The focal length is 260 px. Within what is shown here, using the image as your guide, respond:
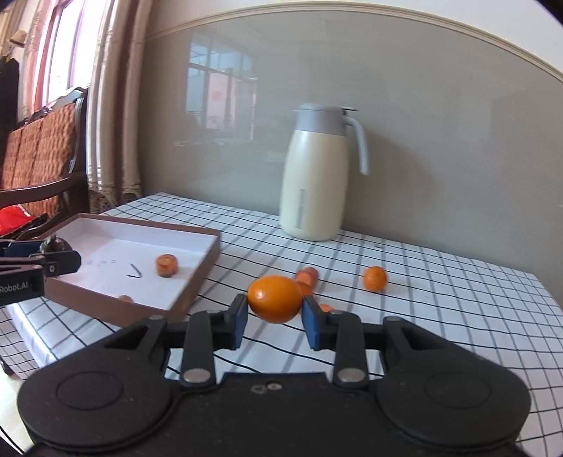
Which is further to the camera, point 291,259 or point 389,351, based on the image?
point 291,259

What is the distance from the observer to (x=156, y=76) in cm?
67.0

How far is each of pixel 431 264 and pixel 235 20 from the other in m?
0.792

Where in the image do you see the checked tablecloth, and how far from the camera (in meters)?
(440, 316), 0.326 meters

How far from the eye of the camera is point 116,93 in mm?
618

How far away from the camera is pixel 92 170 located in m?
0.690

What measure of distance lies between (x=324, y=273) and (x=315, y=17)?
604 millimetres

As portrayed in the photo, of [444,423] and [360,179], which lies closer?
[444,423]

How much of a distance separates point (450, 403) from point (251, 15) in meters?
0.802

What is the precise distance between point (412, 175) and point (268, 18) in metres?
0.545

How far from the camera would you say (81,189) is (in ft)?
2.456

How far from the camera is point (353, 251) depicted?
51.1 centimetres

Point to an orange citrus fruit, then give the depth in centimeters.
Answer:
(276,299), 13.6 centimeters

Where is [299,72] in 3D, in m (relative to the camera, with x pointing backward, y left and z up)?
(-0.538, -0.058, 0.401)

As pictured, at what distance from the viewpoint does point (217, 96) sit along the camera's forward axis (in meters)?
0.631

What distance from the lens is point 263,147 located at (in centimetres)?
63.8

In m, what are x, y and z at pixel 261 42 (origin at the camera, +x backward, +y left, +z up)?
(-0.536, 0.035, 0.507)

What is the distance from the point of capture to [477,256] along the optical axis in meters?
0.518

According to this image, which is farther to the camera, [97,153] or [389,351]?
[97,153]
